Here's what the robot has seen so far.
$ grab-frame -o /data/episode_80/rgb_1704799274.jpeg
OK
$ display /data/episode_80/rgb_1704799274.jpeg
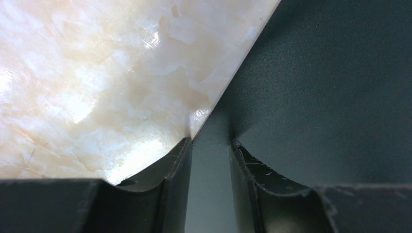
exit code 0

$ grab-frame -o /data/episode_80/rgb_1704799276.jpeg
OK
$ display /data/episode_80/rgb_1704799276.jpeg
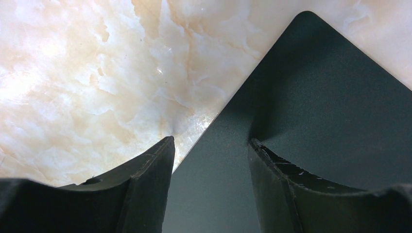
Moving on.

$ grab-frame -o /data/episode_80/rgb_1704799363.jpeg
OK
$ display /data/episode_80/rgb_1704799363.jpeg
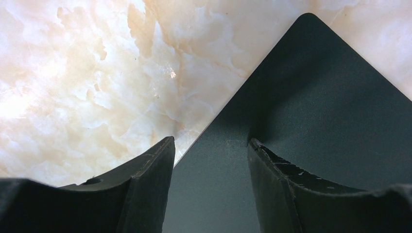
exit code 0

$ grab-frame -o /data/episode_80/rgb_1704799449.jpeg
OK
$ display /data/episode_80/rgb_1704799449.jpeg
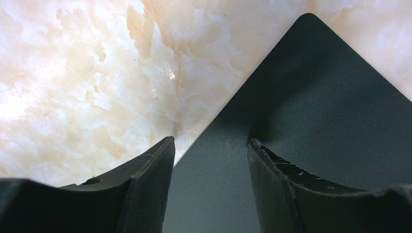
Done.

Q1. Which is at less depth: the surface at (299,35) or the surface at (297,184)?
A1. the surface at (297,184)

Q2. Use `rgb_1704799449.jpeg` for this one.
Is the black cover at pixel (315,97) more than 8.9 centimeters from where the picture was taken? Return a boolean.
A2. true

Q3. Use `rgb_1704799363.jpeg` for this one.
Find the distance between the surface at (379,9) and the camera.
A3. 11.1 centimeters

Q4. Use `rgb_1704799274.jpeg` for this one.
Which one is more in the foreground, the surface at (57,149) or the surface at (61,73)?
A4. the surface at (61,73)

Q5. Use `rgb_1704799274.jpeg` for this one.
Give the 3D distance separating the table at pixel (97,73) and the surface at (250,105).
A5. 9.3 centimeters

